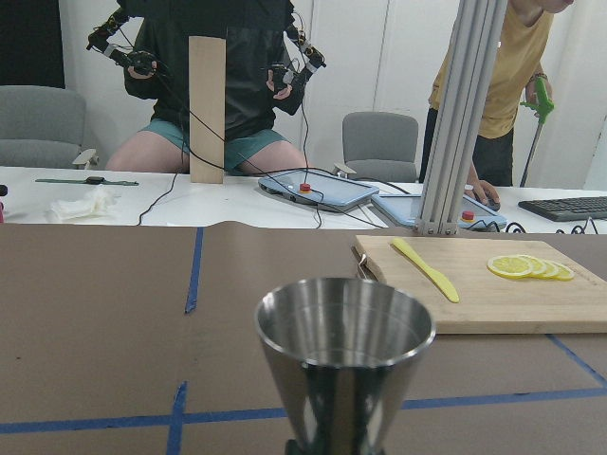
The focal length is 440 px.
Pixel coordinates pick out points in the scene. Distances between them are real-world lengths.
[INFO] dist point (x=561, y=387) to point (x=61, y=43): 2.431 m
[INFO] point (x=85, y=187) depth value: 1.161 m
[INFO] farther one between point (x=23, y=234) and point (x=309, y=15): Point (x=309, y=15)
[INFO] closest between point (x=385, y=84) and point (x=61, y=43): Point (x=61, y=43)
